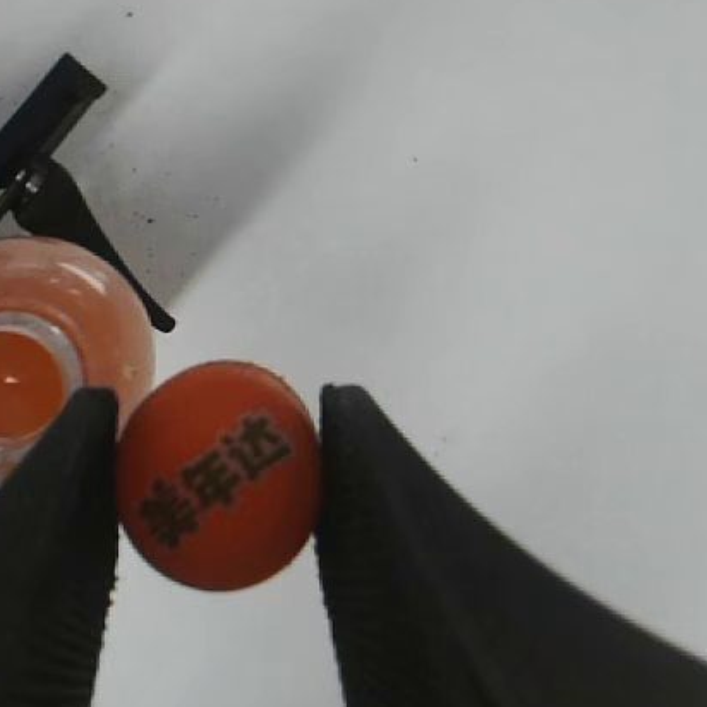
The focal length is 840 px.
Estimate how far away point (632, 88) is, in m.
0.410
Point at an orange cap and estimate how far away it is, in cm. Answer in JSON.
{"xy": [218, 472], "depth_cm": 10.5}
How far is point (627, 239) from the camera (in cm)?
40.8
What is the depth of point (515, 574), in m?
0.075
